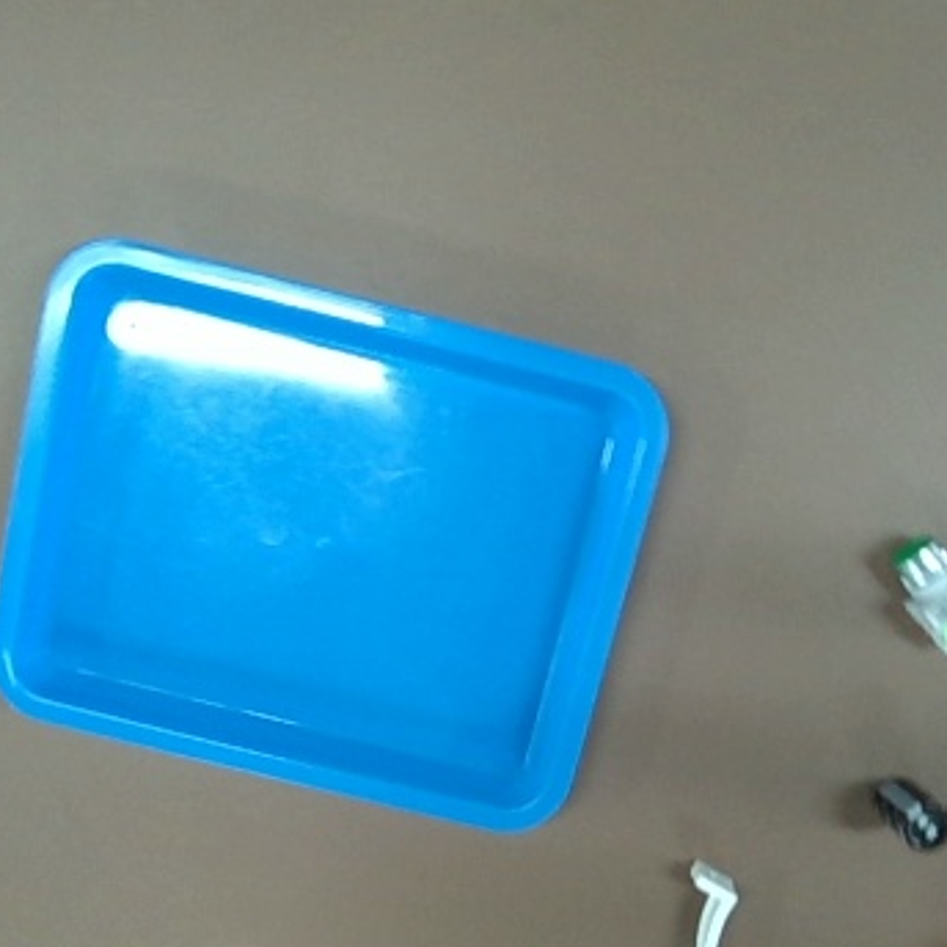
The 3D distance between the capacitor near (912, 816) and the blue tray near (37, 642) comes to 19.5 in.
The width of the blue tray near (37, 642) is 13.1 in.
